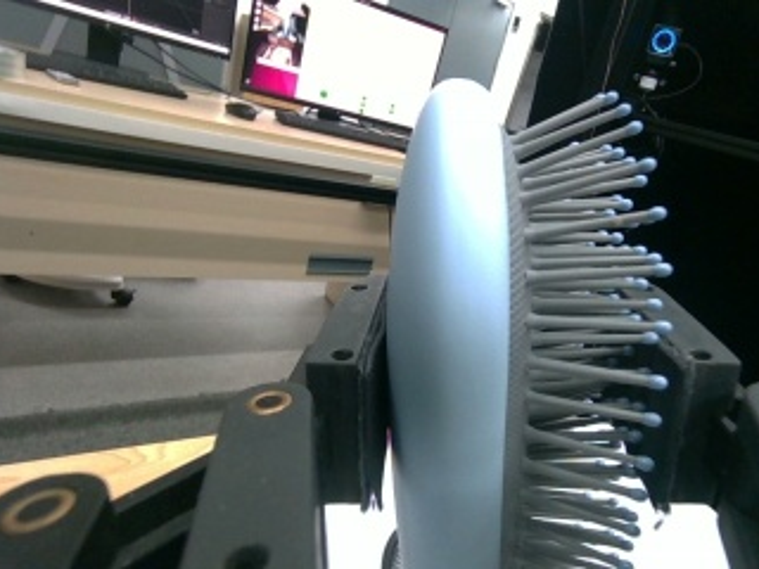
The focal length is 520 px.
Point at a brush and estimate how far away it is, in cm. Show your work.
Pixel: (518, 325)
Edge pixels: (387, 324), (667, 324)
Span in the image = 667 - 387 = 280 px
Physical span ~ 4.4 cm
Depth = focal length * physical span / span in the image = 520 * 4.4 / 280 = 8.2 cm
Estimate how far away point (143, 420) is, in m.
1.287
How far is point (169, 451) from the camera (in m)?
0.438
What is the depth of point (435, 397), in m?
0.071
